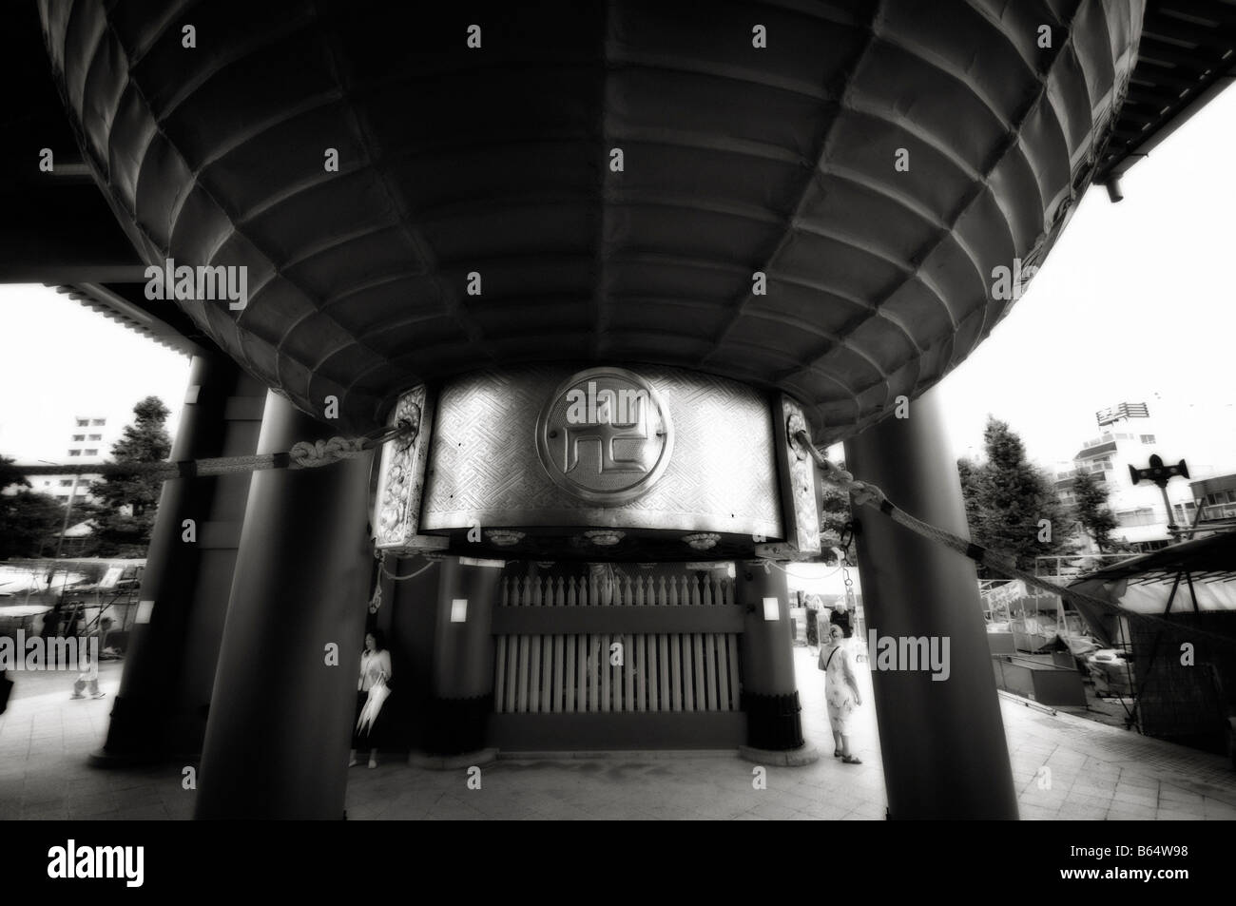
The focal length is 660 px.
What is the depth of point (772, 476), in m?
2.640
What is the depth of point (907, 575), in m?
4.330
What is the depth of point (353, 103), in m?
1.873
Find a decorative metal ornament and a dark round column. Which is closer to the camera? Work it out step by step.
Decorative metal ornament: pixel (605, 435), depth ~ 239.9 cm
Dark round column: pixel (938, 608), depth ~ 426.9 cm
Compare the depths: 239.9 < 426.9
Closer to the camera: decorative metal ornament
